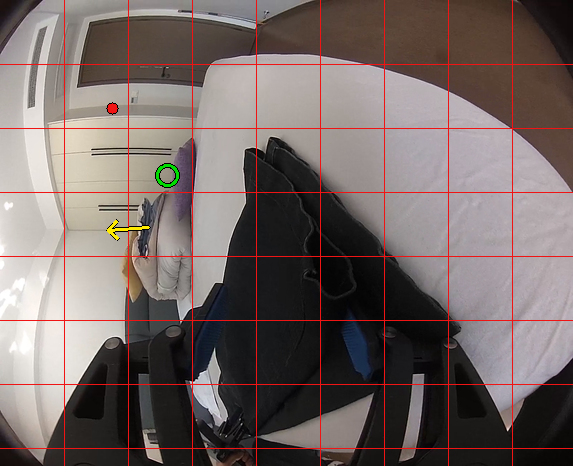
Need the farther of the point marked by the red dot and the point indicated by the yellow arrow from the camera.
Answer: the point indicated by the yellow arrow
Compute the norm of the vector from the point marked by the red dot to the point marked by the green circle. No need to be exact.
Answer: 4 feet
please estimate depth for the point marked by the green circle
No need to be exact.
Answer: 7 feet
